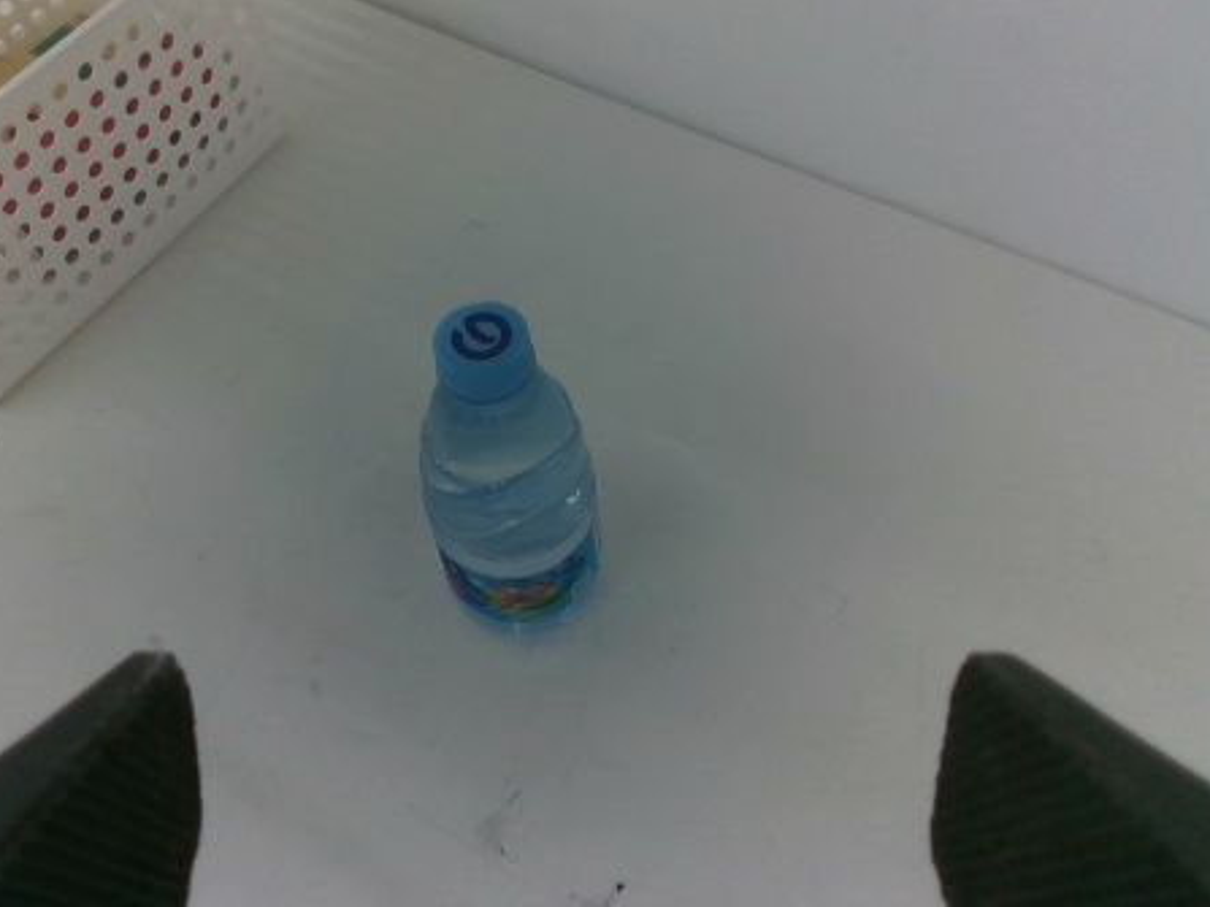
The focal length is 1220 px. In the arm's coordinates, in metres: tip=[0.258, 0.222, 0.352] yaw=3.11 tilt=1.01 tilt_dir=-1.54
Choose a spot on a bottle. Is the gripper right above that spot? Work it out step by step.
Bottle: pixel (510, 475)
Going straight down, the gripper lands: below the picture
Gap right in the picture ≈ -0.026 m
Gap up in the picture ≈ 0.188 m
Picture right, in the arm's axes = (cos(yaw), sin(yaw)) = (cos(3.11), sin(3.11)) = (-1.000, 0.032)
Picture up, in the arm's axes = (-sin(yaw), cos(yaw)) = (-0.032, -1.000)
Move = gap right × picture right + gap up × picture up = -0.026 × (-1.000, 0.032) + 0.188 × (-0.032, -1.000) = (0.020, -0.189) m
Target = tip + move = (0.258, 0.222) + (0.020, -0.189) = (0.278, 0.033) m
Length of the move = √(0.020² + (-0.189)²) = 0.190 m
Lined up (within 0.02 m)? 0.190 ≥ 0.02, so no
